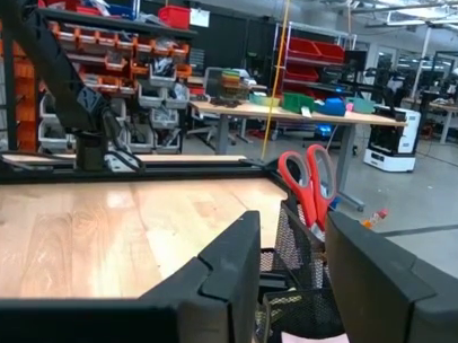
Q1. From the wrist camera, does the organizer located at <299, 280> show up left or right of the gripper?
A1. Right.

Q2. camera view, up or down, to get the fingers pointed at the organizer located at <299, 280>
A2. Down.

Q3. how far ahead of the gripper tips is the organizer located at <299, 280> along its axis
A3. 9.0 inches.

